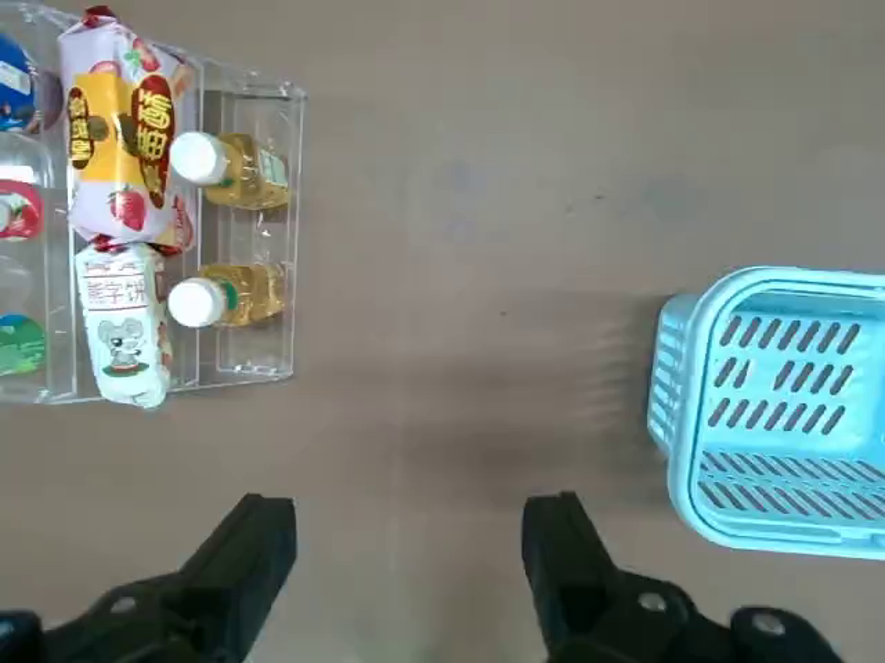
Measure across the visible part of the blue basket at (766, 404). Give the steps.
Physical span ~ 22.9 cm
Edges: (766, 268), (766, 549)
Apparent span = 549 - 268 = 281 px
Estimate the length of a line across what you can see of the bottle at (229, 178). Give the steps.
Physical span ~ 6.5 cm
Edges: (228, 205), (231, 133)
Apparent span = sqrt((231 - 228)**2 + (205 - 133)**2) = 72 px
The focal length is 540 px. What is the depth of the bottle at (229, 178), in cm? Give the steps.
Depth = focal length * physical span / apparent span = 540 * 6.5 / 72 = 48.8 cm
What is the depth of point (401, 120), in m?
0.570
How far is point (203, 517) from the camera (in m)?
0.642
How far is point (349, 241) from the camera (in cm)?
59.0
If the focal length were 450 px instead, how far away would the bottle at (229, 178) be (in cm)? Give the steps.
Depth = focal length * physical span / apparent span = 450 * 6.5 / 72 = 40.6 cm
